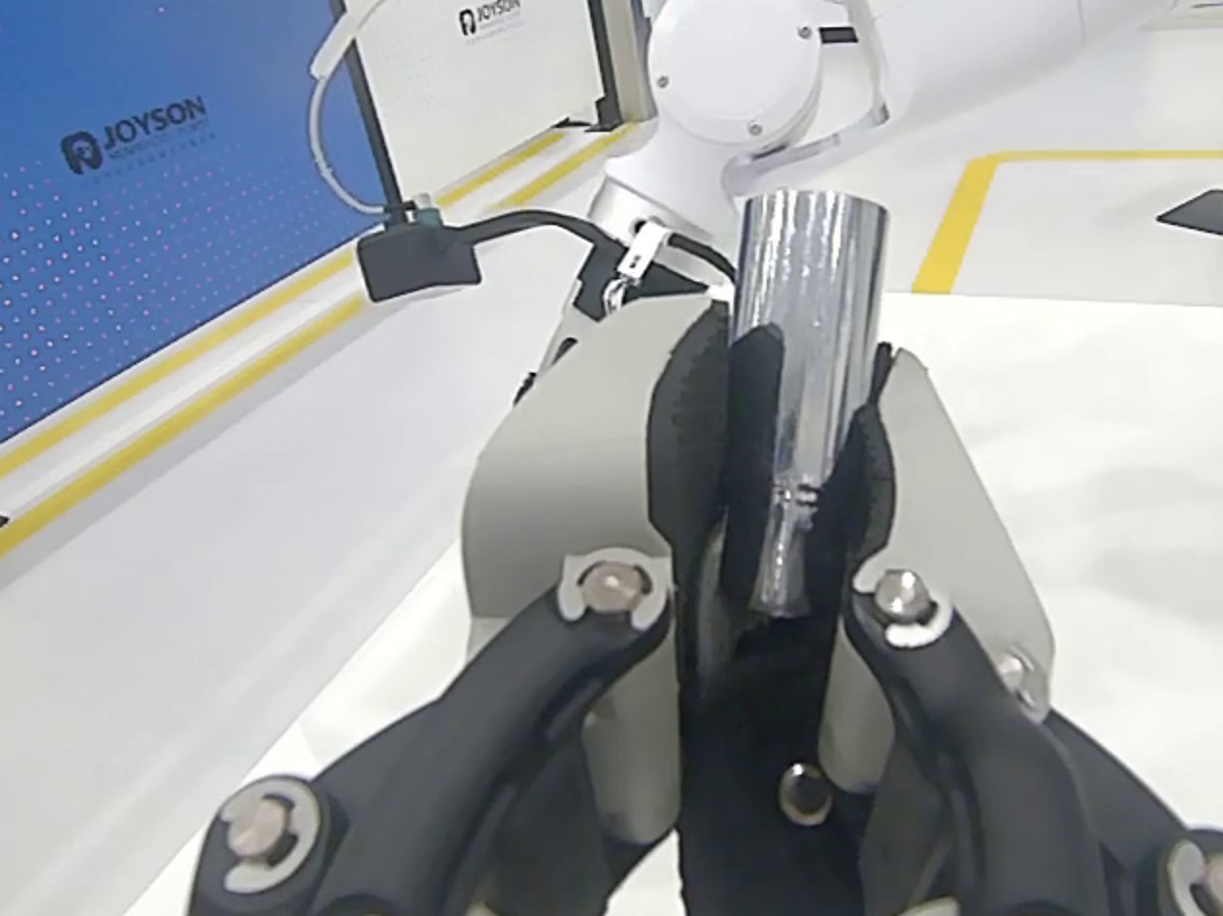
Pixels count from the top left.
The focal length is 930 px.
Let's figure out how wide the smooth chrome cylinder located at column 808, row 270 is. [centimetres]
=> 1.6
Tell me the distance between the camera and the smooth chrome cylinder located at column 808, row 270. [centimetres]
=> 11.9
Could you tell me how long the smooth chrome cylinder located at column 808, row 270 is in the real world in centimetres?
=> 5.4
